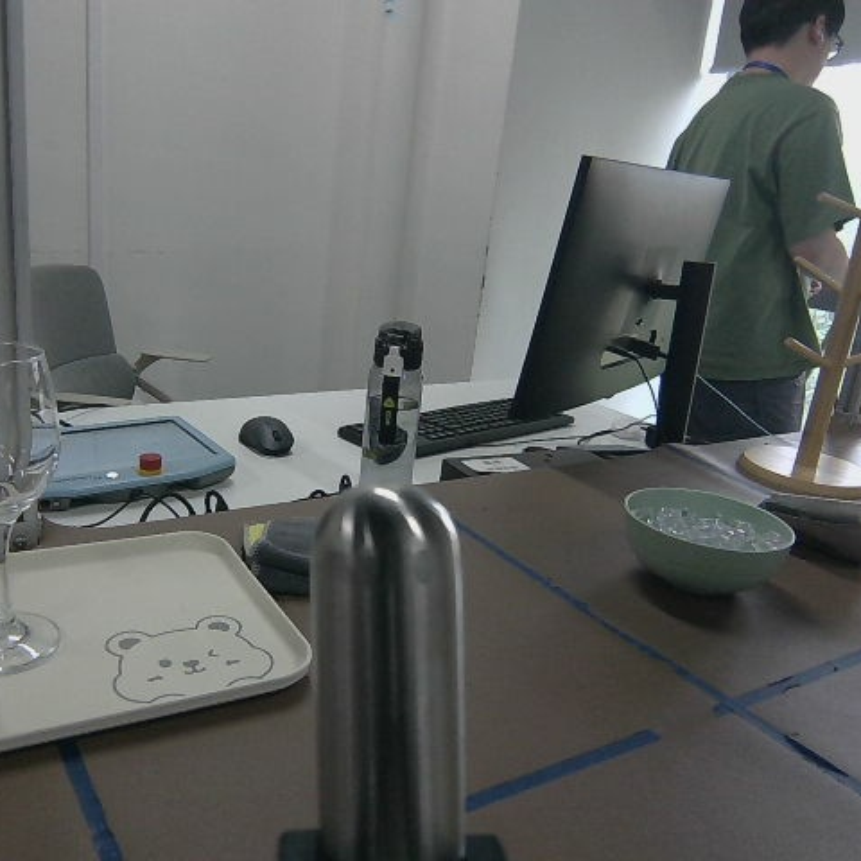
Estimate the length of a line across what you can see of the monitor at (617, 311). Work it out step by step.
Actual size ~ 31.4 cm
Edges: (602, 397), (644, 167)
Size in pixels = sqrt((644 - 602)**2 + (397 - 167)**2) = 234 px
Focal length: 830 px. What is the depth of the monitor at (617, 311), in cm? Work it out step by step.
Distance from the camera = focal length * actual size / size in pixels = 830 * 31.4 / 234 = 111.4 cm
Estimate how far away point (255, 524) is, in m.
0.74
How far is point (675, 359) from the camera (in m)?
1.14
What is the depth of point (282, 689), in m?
0.52
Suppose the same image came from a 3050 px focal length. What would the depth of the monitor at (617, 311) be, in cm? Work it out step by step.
Distance from the camera = focal length * actual size / size in pixels = 3050 * 31.4 / 234 = 409.3 cm
